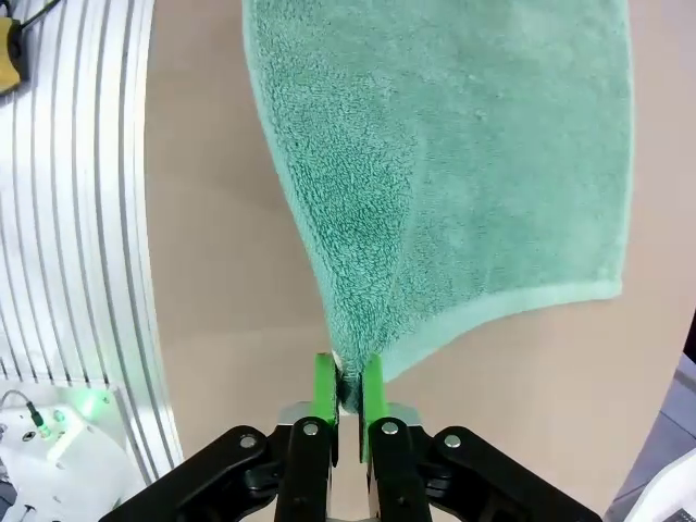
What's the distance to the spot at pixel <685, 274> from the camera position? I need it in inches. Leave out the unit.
13.3

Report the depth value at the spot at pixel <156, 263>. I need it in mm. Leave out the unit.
245

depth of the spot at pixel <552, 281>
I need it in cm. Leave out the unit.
27.8

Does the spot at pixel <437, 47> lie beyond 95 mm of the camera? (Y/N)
Y.

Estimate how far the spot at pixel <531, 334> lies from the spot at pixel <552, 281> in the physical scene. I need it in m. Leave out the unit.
0.058

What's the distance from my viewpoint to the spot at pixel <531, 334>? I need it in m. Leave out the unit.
0.313

